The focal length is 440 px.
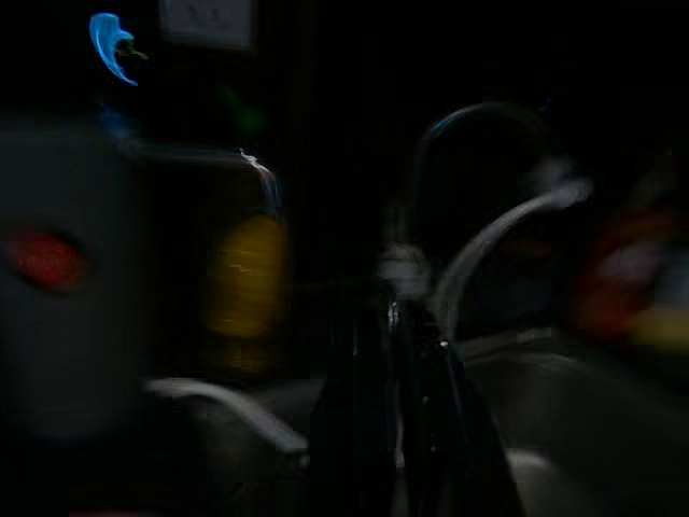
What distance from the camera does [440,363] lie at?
79mm

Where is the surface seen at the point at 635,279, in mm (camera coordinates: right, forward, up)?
(404, 618, -31)

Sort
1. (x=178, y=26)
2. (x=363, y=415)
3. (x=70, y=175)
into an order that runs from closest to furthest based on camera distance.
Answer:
(x=363, y=415), (x=70, y=175), (x=178, y=26)

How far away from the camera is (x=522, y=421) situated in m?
0.63

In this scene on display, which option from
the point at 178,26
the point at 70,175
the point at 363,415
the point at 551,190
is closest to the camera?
the point at 363,415

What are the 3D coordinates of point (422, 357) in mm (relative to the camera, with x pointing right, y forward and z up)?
(13, 80, -18)

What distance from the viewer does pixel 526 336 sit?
632 mm

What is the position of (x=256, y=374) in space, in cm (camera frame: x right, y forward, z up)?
(-9.6, 45.5, -12.1)

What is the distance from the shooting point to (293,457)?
1.396 feet

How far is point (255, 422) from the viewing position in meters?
0.41

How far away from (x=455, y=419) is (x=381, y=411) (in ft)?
0.04

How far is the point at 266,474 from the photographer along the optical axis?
0.40m

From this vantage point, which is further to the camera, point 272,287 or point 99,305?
point 272,287

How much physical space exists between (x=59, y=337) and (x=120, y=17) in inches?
10.42

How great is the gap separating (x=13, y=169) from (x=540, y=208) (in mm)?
468

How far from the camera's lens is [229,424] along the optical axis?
0.40m

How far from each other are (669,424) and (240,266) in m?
0.53

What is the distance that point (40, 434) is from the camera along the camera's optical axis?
334 millimetres

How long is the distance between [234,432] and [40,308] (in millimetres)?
195

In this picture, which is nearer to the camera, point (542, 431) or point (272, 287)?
point (272, 287)

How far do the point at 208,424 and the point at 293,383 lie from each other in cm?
9.8

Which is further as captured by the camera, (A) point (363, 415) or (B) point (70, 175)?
(B) point (70, 175)

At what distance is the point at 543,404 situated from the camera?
62.1cm
